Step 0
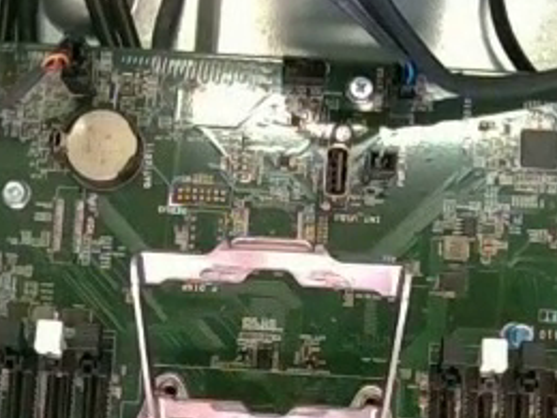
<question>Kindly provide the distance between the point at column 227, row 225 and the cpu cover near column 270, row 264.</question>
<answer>1.9 cm.</answer>
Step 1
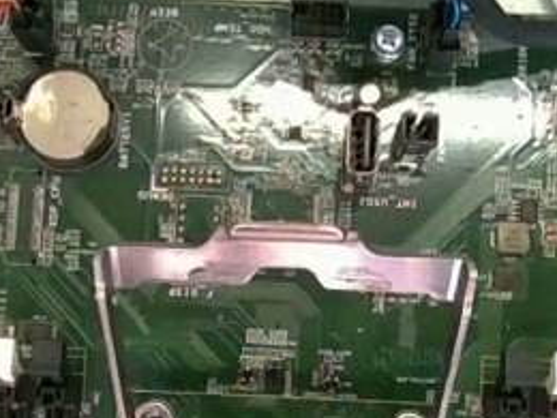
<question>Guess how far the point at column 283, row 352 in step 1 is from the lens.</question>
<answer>18.4 cm.</answer>
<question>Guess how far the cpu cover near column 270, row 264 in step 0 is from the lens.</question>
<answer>22.9 cm.</answer>
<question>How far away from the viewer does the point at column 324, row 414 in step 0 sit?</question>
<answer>21.9 cm.</answer>
